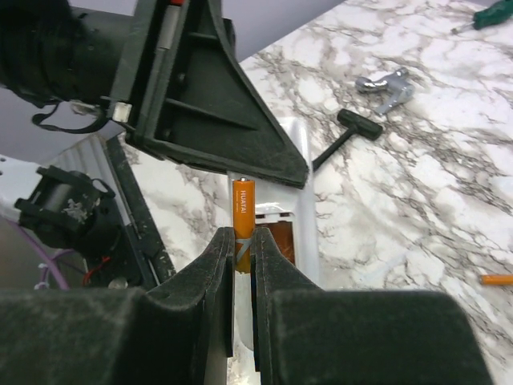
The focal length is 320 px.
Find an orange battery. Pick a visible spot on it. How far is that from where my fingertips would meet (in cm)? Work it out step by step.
Where the fingertips would meet: at (245, 235), depth ≈ 14.9 cm
Orange battery: at (243, 196), depth ≈ 13.9 cm
Ahead = object depth − fingertip depth = 13.9 − 14.9 = -1.0 cm
Right of the fingertips ≈ -0.1 cm
Down from the fingertips ≈ -1.9 cm
Total distance = √(ahead² + right² + down²) = √((-1.0)² + (-0.1)² + (-1.9)²) = 2.1 cm
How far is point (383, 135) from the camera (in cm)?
47.0
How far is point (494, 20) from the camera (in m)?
0.532
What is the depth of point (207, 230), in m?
0.456
